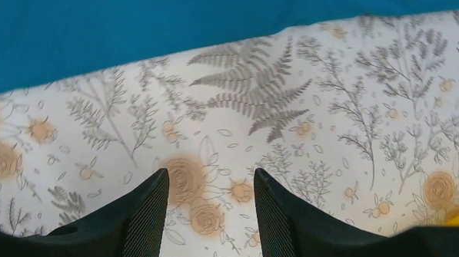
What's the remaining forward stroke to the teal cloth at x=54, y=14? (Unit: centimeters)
14.1 centimeters
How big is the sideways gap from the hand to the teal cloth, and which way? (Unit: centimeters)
left 12.2 centimeters
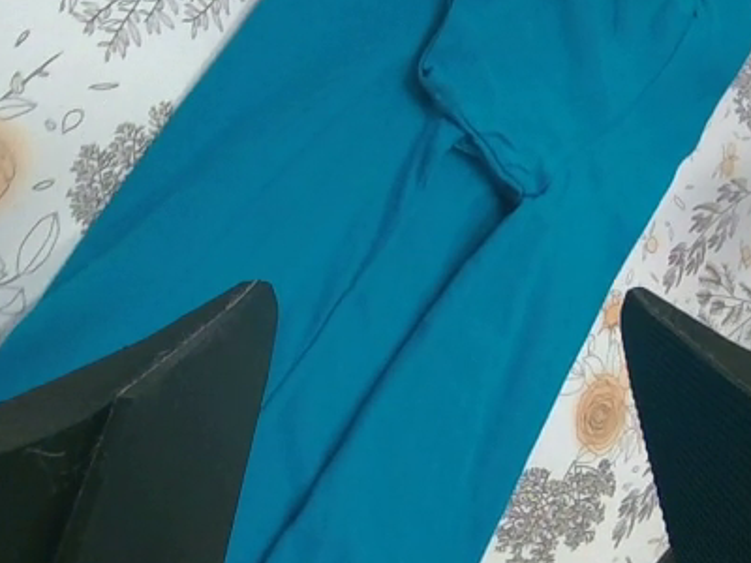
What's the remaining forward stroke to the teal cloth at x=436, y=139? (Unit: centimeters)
13.8 centimeters
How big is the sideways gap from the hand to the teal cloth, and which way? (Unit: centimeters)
left 0.5 centimeters
